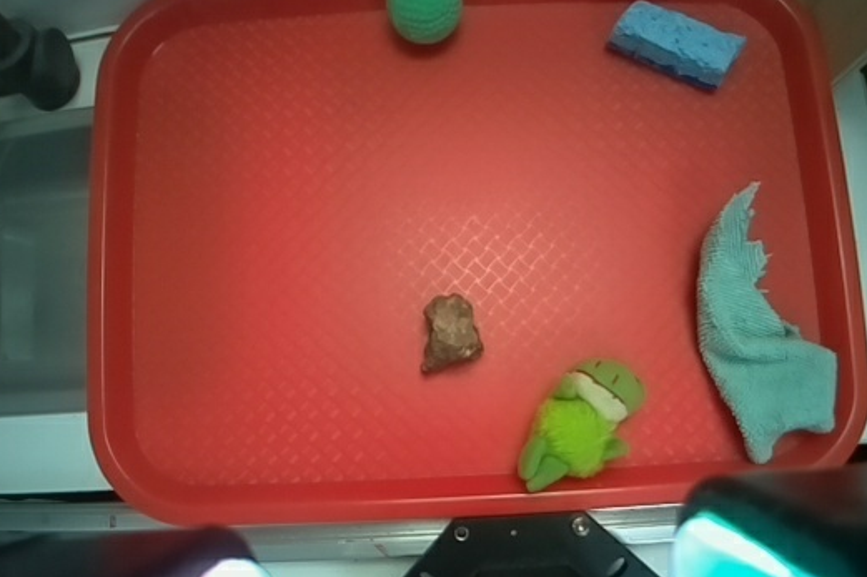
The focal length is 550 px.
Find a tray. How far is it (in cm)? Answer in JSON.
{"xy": [273, 207], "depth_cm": 29.4}
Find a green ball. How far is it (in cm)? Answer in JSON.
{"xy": [426, 0], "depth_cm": 27.6}
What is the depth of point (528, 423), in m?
0.286
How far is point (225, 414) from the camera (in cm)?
28.4
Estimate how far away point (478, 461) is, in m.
0.284
